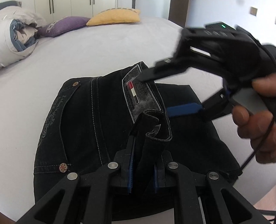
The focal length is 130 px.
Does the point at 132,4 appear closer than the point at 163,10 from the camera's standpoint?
Yes

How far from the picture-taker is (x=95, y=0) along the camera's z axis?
148.7 centimetres

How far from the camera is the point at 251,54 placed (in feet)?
0.280

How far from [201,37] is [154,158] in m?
0.103

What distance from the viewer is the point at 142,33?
67.0 centimetres

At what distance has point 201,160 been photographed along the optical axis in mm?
166

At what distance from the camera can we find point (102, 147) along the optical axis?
6.94 inches

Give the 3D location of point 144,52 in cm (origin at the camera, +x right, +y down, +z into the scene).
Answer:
(2.5, -24.0, 49.9)

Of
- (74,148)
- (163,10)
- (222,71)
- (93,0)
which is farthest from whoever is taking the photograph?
(163,10)

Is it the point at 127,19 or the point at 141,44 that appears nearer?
the point at 141,44

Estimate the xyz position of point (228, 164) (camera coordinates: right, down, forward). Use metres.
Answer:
(0.134, 0.081, 0.157)

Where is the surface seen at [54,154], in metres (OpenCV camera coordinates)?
(-0.126, 0.065, 0.168)

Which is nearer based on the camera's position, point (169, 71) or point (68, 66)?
point (169, 71)

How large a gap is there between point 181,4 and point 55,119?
8.459 ft

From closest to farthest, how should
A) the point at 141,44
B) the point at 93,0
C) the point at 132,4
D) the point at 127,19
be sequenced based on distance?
the point at 141,44 → the point at 127,19 → the point at 93,0 → the point at 132,4

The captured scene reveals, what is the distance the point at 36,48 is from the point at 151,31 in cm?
74.2

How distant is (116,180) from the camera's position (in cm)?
7.0

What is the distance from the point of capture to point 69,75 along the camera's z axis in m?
0.383

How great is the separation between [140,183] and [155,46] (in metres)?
0.580

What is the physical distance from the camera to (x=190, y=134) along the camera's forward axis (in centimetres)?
19.6

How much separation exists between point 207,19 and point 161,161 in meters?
2.065

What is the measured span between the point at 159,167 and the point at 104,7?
2.371 metres

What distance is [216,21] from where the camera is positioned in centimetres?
121.6
